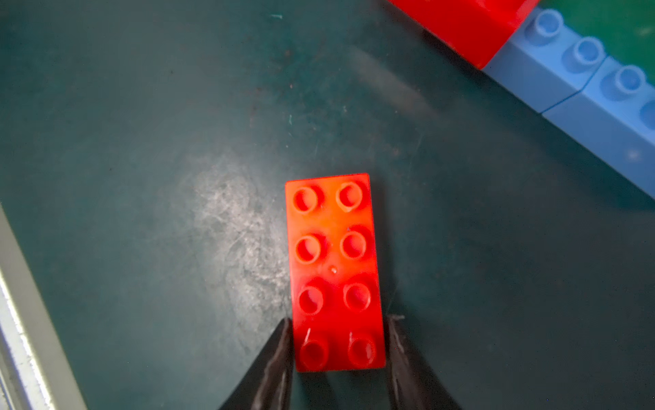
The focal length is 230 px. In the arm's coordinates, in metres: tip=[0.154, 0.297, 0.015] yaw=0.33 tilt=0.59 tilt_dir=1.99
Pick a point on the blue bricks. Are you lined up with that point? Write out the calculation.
Blue bricks: pixel (587, 91)
Spot straight below the gripper: (331, 333)
Error right in the image ≈ 0.096 m
Error up in the image ≈ 0.088 m
Image right, in the arm's axes = (cos(yaw), sin(yaw)) = (cos(0.33), sin(0.33)) = (0.946, 0.324)
Image up, in the arm's axes = (-sin(yaw), cos(yaw)) = (-0.324, 0.946)
Move = error right * image right + error up * image up = 0.096 * (0.946, 0.324) + 0.088 * (-0.324, 0.946) = (0.062, 0.114) m
New position = tip + move = (0.154, 0.297) + (0.062, 0.114) = (0.216, 0.411) m
Distance to move = sqrt(0.062^2 + 0.114^2) = 0.130 m
Lined up (within 0.02 m)? 0.130 >= 0.02, so no
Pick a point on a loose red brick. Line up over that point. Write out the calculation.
Loose red brick: pixel (334, 273)
Spot straight below the gripper: (331, 333)
Error right in the image ≈ 0.002 m
Error up in the image ≈ 0.025 m
Image right, in the arm's axes = (cos(yaw), sin(yaw)) = (cos(0.33), sin(0.33)) = (0.946, 0.324)
Image up, in the arm's axes = (-sin(yaw), cos(yaw)) = (-0.324, 0.946)
Move = error right * image right + error up * image up = 0.002 * (0.946, 0.324) + 0.025 * (-0.324, 0.946) = (-0.006, 0.024) m
New position = tip + move = (0.154, 0.297) + (-0.006, 0.024) = (0.148, 0.321) m
Distance to move = sqrt((-0.006)^2 + 0.024^2) = 0.025 m
Lined up already (within 0.02 m)? 0.025 >= 0.02, so no
